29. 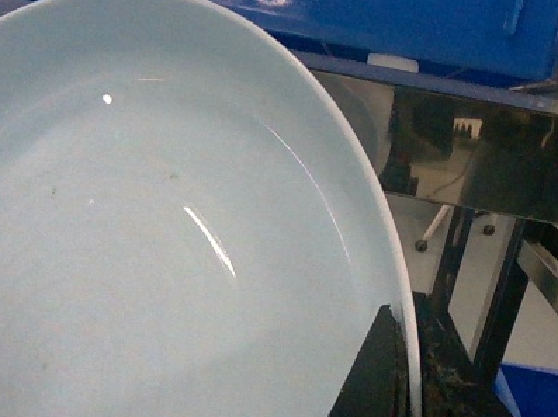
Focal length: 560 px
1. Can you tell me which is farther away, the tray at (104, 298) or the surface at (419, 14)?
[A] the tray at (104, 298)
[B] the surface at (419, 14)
[B]
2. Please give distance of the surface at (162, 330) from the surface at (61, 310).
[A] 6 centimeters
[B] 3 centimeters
[B]
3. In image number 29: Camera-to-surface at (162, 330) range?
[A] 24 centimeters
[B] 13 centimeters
[B]
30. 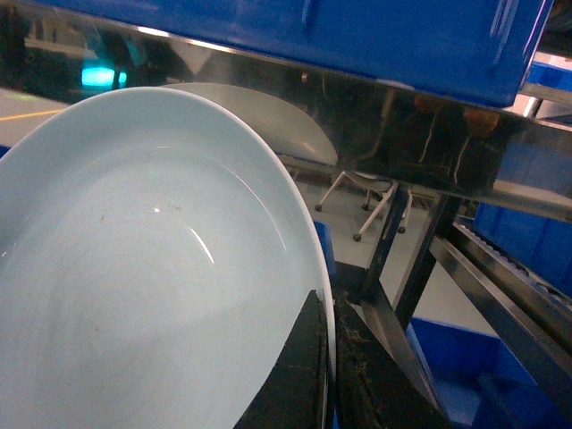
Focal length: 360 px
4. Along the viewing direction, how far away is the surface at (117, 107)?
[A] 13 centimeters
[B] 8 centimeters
[A]
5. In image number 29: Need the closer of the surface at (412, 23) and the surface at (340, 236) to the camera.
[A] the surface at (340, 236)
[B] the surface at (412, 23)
[A]
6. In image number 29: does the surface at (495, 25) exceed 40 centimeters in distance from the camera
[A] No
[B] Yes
[A]
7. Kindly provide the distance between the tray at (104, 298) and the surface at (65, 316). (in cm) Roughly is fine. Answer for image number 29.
1 centimeter
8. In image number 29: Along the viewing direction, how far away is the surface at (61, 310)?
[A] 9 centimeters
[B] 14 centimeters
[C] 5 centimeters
[B]
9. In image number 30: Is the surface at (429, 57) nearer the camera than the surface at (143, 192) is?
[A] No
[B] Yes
[A]
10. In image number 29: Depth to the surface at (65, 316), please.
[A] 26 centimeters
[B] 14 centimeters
[B]
